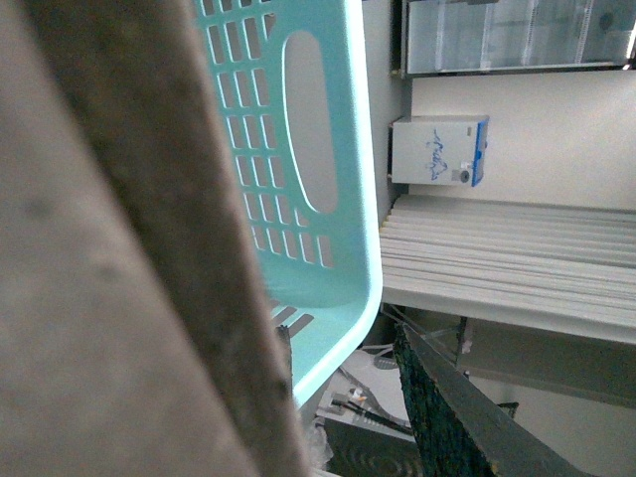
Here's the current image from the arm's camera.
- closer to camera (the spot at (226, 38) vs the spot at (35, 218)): the spot at (35, 218)
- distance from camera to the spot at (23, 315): 2.5 inches
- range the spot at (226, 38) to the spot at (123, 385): 9.4 inches
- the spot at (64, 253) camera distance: 2.7 inches
